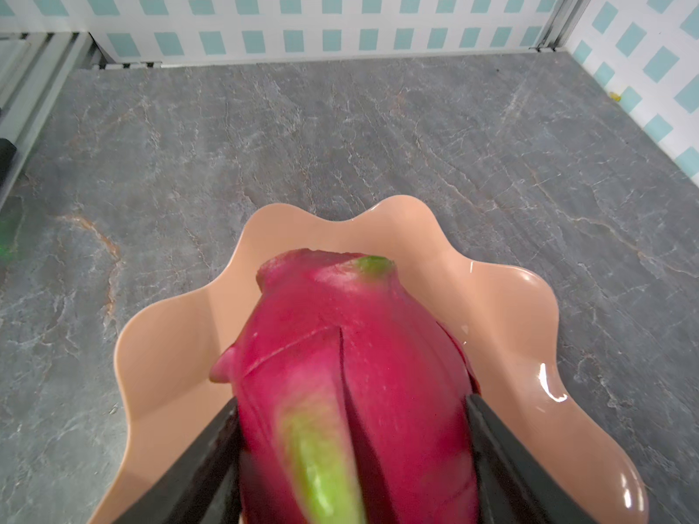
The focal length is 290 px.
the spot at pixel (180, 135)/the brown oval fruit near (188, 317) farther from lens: Not in frame.
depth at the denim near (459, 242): No denim in this image.
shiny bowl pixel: (171, 345)
